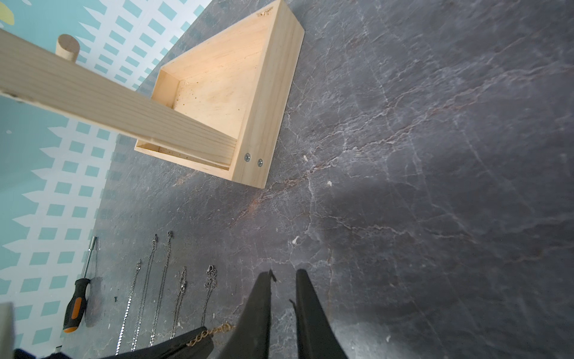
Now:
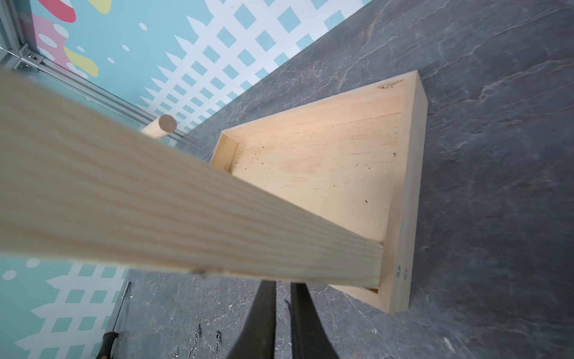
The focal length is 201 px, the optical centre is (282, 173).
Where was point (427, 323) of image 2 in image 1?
[296, 152]
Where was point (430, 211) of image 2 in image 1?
[304, 79]
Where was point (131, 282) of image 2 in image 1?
[97, 237]
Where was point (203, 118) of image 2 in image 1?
[150, 72]
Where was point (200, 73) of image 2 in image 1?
[134, 15]
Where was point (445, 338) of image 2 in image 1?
[304, 156]
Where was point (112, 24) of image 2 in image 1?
out of view
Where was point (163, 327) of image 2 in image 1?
[128, 253]
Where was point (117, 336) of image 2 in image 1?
[89, 282]
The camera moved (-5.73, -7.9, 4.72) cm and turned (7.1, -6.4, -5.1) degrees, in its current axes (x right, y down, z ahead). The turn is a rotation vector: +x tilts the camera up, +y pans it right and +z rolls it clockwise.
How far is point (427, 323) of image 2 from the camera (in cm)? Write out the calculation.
Match in image 1: (296, 152)
Lens distortion: small, but non-square pixels can throw off triangulation
Estimated depth ≈ 12.2 cm
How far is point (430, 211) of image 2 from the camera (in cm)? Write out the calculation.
Match in image 1: (304, 79)
Lens distortion: small, but non-square pixels can throw off triangulation
Estimated depth ≈ 14.2 cm
